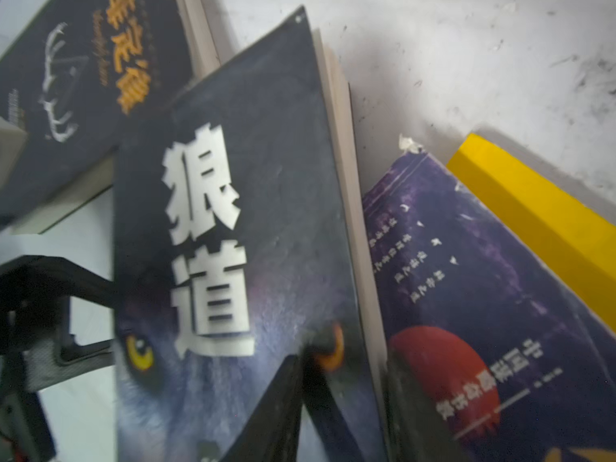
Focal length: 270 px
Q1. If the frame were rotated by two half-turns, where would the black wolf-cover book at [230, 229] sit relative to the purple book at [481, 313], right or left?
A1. left

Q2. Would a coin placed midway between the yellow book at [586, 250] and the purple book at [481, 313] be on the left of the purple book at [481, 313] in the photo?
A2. no

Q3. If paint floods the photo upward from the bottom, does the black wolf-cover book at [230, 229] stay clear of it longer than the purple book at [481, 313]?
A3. yes

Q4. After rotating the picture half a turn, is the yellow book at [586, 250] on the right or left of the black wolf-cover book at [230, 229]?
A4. left

